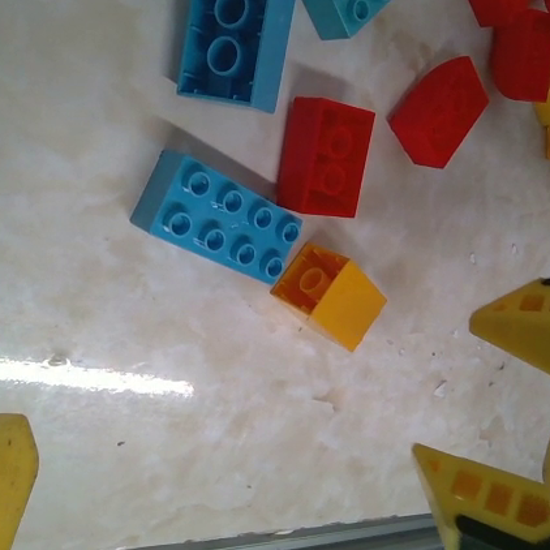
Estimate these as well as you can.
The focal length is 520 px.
### Does the red lego at pixel column 442, row 108 lie within 30 cm of the gripper's fingertips in a direct line? Write 1 for yes and 0 for no.
1

### Left or right: which way does the eight-stud blue brick at pixel column 189, row 206 travel to reach the red lego at pixel column 442, row 108 in this shot?
right

### Image question: is the eight-stud blue brick at pixel column 189, row 206 up or down from the red lego at pixel column 442, row 108?
down

